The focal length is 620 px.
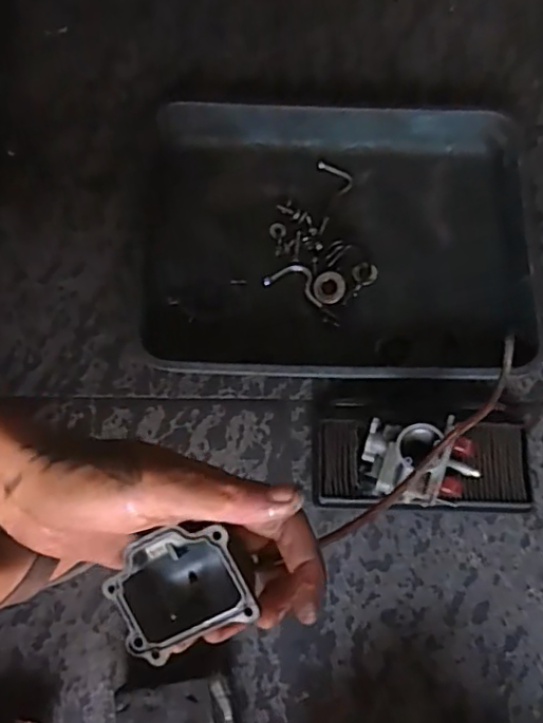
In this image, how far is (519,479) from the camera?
51.9 centimetres

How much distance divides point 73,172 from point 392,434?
40.6 centimetres

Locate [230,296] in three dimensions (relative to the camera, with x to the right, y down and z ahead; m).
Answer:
(-0.038, -0.059, 0.581)

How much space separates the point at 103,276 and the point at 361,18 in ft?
1.323

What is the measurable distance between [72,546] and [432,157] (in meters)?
0.527

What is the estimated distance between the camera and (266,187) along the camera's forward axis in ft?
2.055

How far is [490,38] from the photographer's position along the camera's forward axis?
0.712 m

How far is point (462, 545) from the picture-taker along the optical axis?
1.724 feet

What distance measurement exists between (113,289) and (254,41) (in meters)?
0.320

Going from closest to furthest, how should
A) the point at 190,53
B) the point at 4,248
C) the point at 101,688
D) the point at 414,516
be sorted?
1. the point at 101,688
2. the point at 414,516
3. the point at 4,248
4. the point at 190,53

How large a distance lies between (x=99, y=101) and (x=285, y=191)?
0.719ft

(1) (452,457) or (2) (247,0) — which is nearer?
(1) (452,457)

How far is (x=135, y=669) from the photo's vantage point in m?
0.487

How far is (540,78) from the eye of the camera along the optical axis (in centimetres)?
69.3

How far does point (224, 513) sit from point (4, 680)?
1.194 ft

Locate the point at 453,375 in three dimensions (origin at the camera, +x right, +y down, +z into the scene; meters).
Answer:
(0.152, 0.012, 0.524)

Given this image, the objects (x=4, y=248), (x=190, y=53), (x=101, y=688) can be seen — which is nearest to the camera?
(x=101, y=688)

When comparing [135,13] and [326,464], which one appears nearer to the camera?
[326,464]

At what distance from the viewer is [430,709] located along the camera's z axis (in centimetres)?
47.8

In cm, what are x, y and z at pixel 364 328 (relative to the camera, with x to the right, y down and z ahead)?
(8.5, -2.9, 57.6)

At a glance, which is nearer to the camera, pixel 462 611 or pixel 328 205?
pixel 462 611

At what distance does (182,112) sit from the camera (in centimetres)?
60.6

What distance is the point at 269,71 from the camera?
67.4 centimetres
